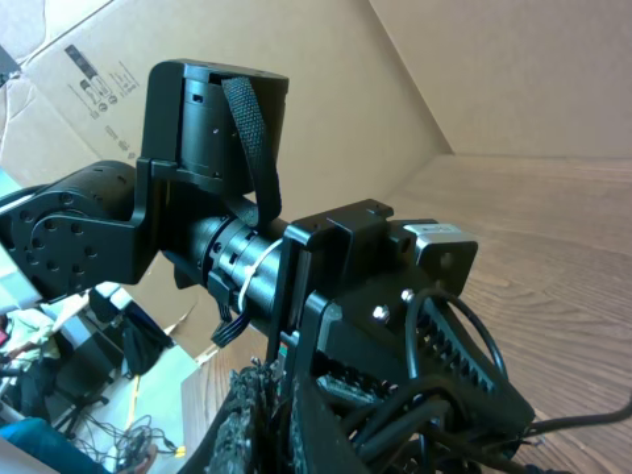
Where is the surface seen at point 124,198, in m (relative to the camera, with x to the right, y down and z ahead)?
(-0.109, -0.022, 0.235)

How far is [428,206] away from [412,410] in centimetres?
77.6

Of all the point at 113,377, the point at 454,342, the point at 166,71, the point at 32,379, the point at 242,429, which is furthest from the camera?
the point at 113,377

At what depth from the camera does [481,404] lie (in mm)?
156

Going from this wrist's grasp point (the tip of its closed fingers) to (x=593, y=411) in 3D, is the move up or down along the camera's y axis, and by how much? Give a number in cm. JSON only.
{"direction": "down", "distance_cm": 12.2}

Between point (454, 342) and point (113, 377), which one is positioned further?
point (113, 377)

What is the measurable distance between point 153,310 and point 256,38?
613mm

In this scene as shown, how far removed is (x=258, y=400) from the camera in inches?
2.96

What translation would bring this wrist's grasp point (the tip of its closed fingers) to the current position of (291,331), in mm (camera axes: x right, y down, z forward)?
(-5, 7, 91)

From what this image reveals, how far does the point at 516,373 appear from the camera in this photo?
1.545 ft

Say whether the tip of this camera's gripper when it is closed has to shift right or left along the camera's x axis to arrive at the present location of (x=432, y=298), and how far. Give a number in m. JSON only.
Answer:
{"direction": "right", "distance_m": 0.056}

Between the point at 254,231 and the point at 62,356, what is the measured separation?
382.6cm

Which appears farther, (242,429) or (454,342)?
(454,342)

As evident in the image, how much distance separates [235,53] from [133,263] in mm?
759

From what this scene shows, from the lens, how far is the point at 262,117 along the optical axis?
0.671 feet

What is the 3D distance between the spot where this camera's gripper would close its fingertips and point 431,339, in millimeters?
102

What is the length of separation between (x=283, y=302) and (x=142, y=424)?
2873mm

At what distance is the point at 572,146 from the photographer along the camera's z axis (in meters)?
0.70

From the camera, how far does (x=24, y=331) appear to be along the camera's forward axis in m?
2.94

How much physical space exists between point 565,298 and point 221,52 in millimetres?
742

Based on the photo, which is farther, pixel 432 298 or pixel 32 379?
pixel 32 379

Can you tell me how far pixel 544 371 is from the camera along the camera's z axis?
1.490 ft

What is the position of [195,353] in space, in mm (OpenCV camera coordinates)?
(-273, 263, 949)

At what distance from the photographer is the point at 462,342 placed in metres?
0.18

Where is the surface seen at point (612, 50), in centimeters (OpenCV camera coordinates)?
(36.2, -22.8, 54.1)

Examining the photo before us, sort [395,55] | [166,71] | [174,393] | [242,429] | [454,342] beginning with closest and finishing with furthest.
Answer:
[242,429] < [454,342] < [166,71] < [395,55] < [174,393]

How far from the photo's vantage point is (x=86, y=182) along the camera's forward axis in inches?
8.94
